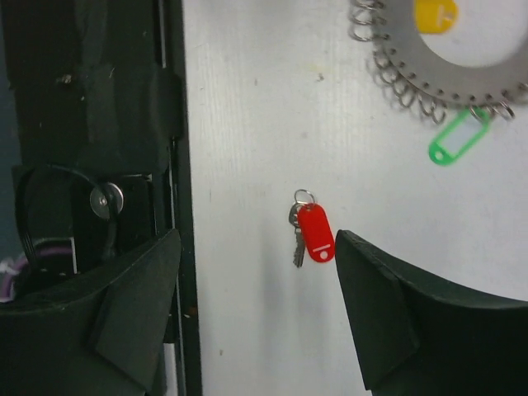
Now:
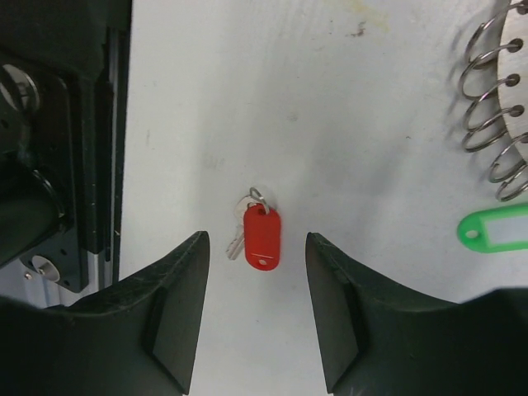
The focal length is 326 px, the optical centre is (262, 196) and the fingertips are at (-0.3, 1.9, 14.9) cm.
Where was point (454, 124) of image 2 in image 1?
[390, 100]
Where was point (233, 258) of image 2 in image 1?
[300, 265]
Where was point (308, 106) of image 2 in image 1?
[310, 125]
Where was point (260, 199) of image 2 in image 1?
[304, 199]
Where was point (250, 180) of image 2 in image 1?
[292, 190]
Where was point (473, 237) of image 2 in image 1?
[441, 157]
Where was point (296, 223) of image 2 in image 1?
[334, 206]
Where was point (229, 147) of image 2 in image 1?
[270, 173]
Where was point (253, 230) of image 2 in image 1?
[308, 227]
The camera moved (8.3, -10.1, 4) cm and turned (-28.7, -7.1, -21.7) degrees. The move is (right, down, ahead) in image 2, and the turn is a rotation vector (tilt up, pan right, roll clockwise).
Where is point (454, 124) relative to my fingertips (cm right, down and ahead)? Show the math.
Match in image 1: (390, 100)
Lens distortion: small
With the camera's turn undone = (390, 100) rotated by (28.7, 7.1, 21.7) degrees = (564, -46)
Parallax in y = -46 - 124 = -170 px
Pixels from centre = -46 - 196 = -242 px
Depth = (focal length × move down - pixels from centre × move ahead) / parallax = (326 × (-10.1) - (-242) × 4) / (-170) = (-3292.6 - (-968)) / (-170) = -2324.6 / (-170) = 13.7 cm
Right of the camera = (x - centre x) × depth / focal length = (454 - 262) × 13.7 / 326 = 8.1 cm
Down from the camera = (y - centre y) × depth / focal length = (124 - 196) × 13.7 / 326 = -3.0 cm
From the fingertips = (right, down, depth) - fingertips = (8.1, -3.0, 13.7) - (-0.3, 1.9, 14.9) = (8.4, -4.9, -1.2) cm
If I closed now, would that point be between the fingertips? no
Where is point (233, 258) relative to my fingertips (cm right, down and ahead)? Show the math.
Match in image 1: (300, 265)
Lens distortion: small
With the camera's turn undone = (300, 265) rotated by (28.7, 7.1, 21.7) degrees = (345, 119)
Parallax in y = 119 - 258 = -139 px
Pixels from centre = 119 - 196 = -77 px
Depth = (focal length × move down - pixels from centre × move ahead) / parallax = (326 × (-10.1) - (-77) × 4) / (-139) = (-3292.6 - (-308)) / (-139) = -2984.6 / (-139) = 21.5 cm
Right of the camera = (x - centre x) × depth / focal length = (233 - 262) × 21.5 / 326 = -1.9 cm
Down from the camera = (y - centre y) × depth / focal length = (258 - 196) × 21.5 / 326 = 4.1 cm
From the fingertips = (right, down, depth) - fingertips = (-1.9, 4.1, 21.5) - (-0.3, 1.9, 14.9) = (-1.6, 2.2, 6.6) cm
If I closed now, would that point be between the fingertips? no
